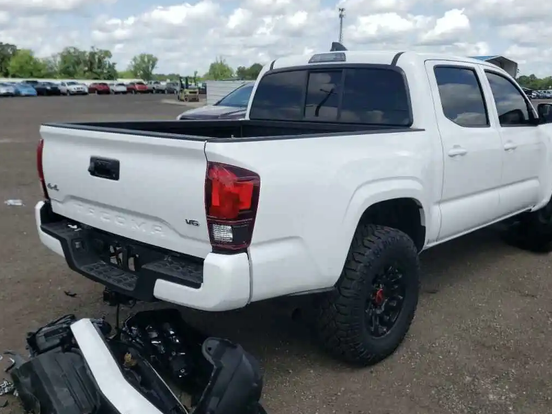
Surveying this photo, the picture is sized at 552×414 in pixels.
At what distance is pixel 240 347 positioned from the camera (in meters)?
2.76

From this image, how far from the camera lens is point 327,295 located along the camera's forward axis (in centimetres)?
354

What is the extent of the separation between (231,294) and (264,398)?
918 millimetres

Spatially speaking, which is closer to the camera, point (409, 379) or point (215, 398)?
point (215, 398)

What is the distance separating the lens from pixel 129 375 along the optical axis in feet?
10.6

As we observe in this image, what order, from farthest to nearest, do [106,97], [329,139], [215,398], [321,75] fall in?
1. [106,97]
2. [321,75]
3. [329,139]
4. [215,398]

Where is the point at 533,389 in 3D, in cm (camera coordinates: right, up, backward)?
(157, -111, -364)

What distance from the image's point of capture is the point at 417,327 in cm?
451

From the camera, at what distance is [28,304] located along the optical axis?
475 centimetres

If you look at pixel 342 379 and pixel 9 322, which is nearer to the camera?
pixel 342 379

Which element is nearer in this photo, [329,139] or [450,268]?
[329,139]

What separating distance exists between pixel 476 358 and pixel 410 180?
128 cm

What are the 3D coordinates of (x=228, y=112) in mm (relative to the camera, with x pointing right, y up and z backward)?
(-943, 1880, -11957)

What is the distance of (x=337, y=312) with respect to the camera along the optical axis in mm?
3537

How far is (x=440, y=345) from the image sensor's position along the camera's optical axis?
420 centimetres

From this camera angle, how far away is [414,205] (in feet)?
13.7

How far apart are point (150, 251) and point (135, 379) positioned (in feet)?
2.31

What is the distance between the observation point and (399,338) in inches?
157

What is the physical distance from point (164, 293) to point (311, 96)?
240 centimetres

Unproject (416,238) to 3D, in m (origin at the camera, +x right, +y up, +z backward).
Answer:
(1.01, -0.23, -4.30)

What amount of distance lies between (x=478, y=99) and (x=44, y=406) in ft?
13.0

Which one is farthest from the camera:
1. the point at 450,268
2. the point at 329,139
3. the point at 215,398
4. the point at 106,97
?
the point at 106,97

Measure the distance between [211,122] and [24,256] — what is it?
249 cm
